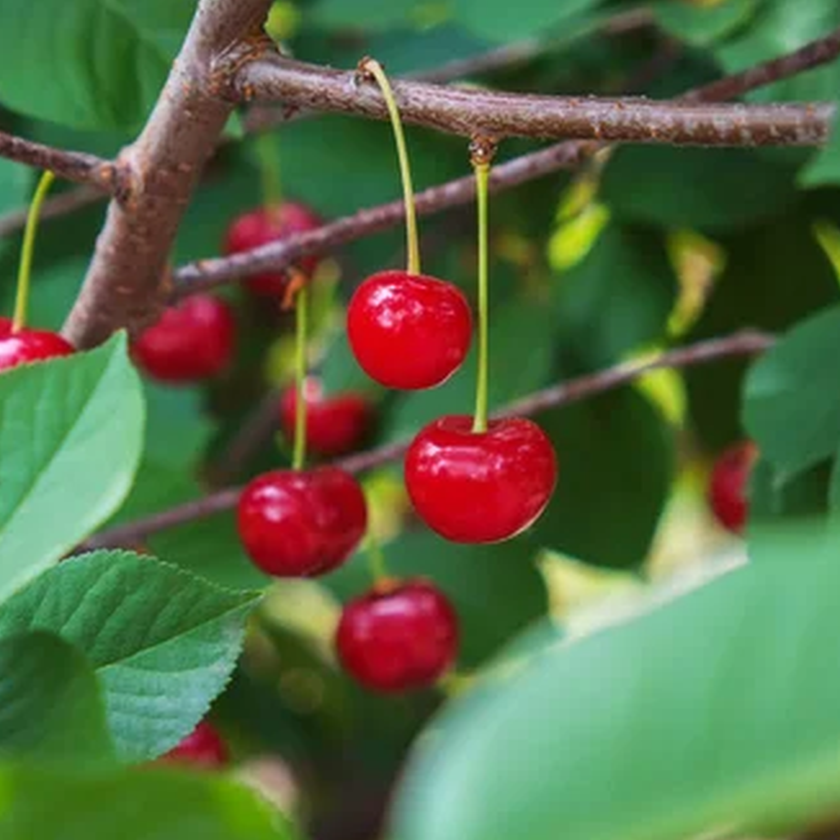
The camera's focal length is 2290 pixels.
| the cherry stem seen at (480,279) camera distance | 327 millimeters |
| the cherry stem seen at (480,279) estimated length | 39 millimeters |
